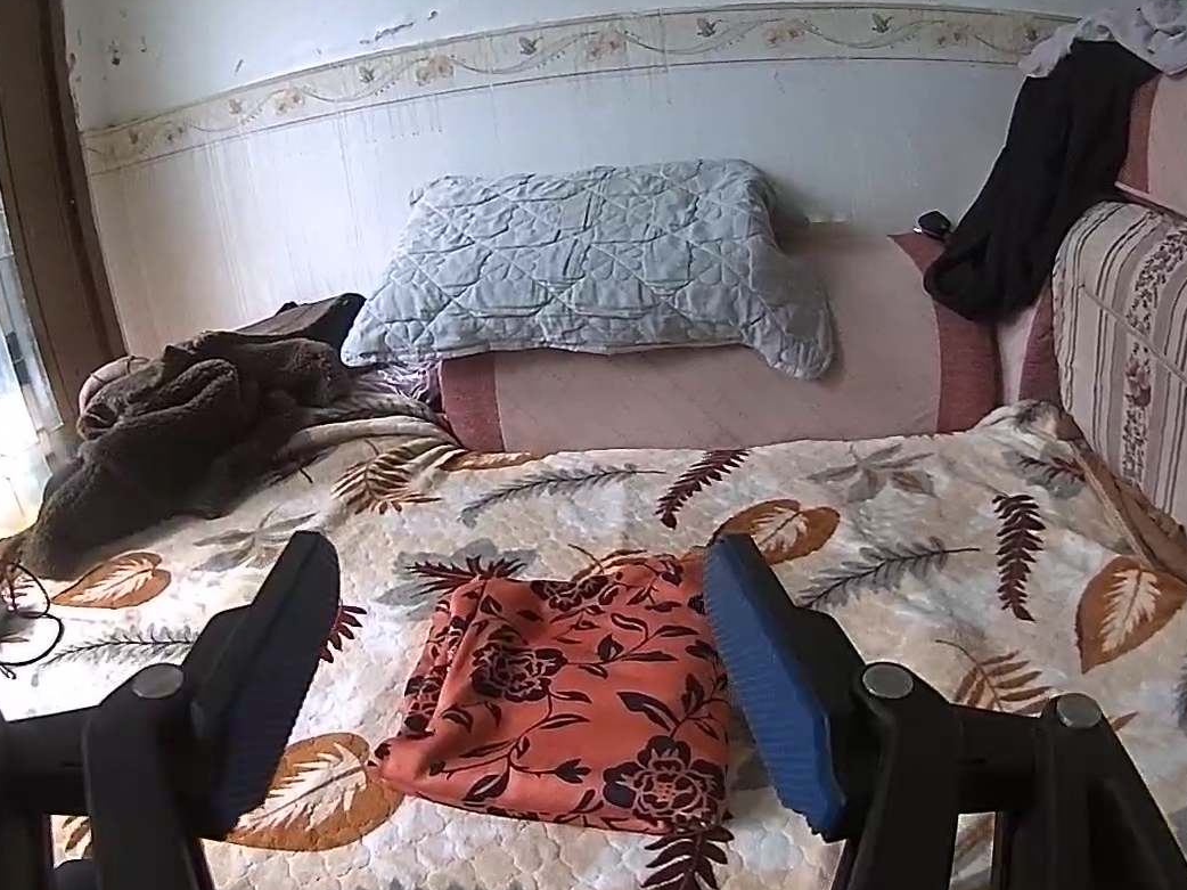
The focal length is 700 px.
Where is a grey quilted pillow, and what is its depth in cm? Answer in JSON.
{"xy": [663, 253], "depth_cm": 86.6}
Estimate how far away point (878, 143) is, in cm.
101.1
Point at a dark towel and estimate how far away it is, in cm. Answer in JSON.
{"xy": [182, 433], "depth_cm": 84.0}
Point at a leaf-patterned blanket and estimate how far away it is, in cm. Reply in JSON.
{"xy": [973, 561], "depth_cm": 56.5}
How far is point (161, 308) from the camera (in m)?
1.46
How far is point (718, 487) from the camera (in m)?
0.79
